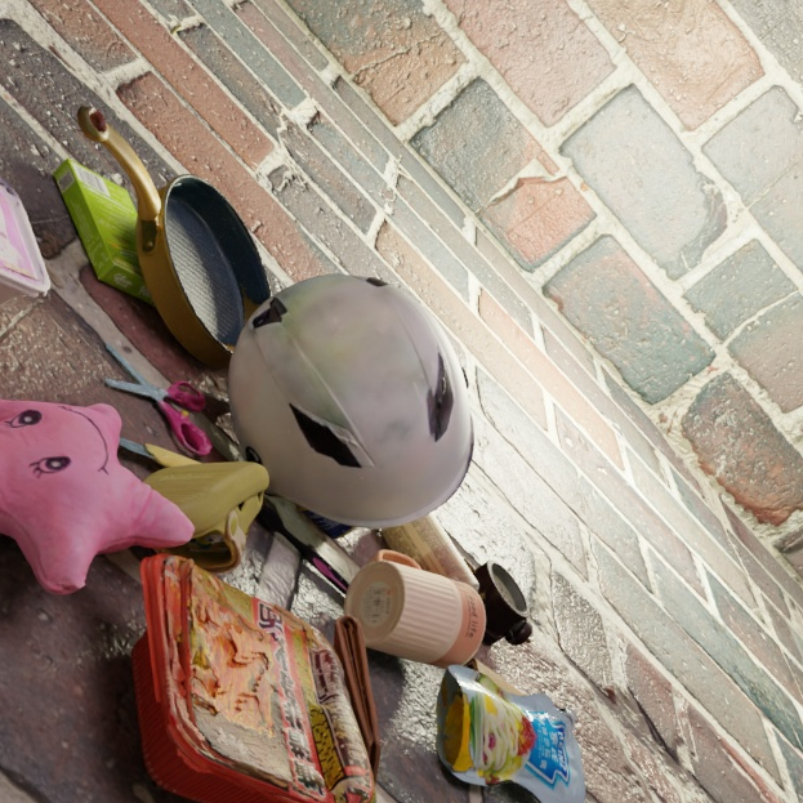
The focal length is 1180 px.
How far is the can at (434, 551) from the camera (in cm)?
122.7
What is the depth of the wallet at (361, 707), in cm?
88.6
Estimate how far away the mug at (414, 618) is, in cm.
107.9
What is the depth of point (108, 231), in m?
1.161
